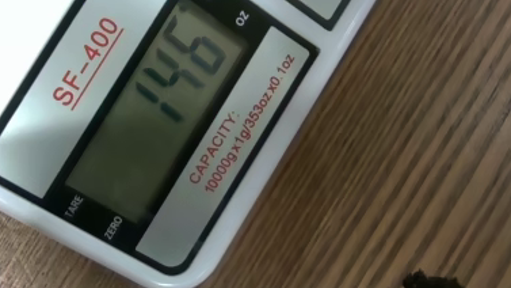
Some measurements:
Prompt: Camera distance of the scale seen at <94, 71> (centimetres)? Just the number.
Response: 10.1

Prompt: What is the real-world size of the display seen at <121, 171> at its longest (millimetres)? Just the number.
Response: 51

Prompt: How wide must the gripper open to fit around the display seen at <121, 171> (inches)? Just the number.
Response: 0.8

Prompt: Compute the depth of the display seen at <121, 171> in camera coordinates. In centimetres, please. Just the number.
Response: 10.4

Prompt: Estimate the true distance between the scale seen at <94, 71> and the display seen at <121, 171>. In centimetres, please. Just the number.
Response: 2.4

